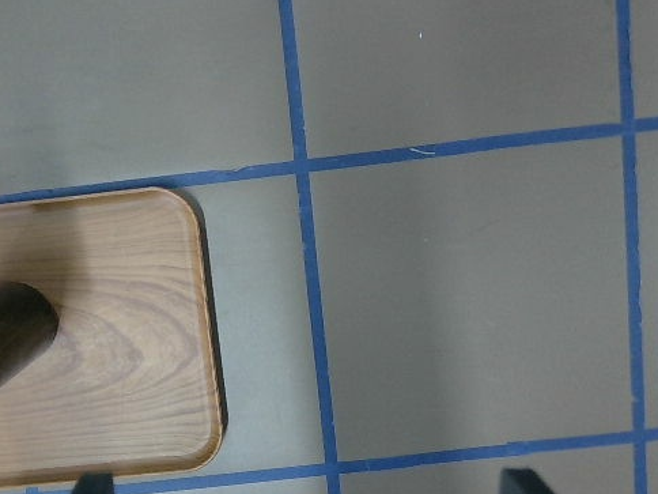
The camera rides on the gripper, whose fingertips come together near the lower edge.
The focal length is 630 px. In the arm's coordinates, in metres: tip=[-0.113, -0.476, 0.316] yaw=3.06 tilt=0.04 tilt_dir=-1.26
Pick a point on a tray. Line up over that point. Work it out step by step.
Tray: at (121, 398)
Spot straight below the gripper: (280, 303)
Gap right in the picture ≈ -0.127 m
Gap up in the picture ≈ -0.073 m
Picture right, in the arm's axes = (cos(yaw), sin(yaw)) = (cos(3.06), sin(3.06)) = (-0.997, 0.082)
Picture up, in the arm's axes = (-sin(yaw), cos(yaw)) = (-0.082, -0.997)
Move = gap right · picture right + gap up · picture up = -0.127 · (-0.997, 0.082) + (-0.073) · (-0.082, -0.997) = (0.133, 0.062) m
Target = tip + move = (-0.113, -0.476) + (0.133, 0.062) = (0.020, -0.414) m
Distance to move = √(0.133² + 0.062²) = 0.147 m
Already lined up (within 0.02 m)? 0.147 ≥ 0.02, so no
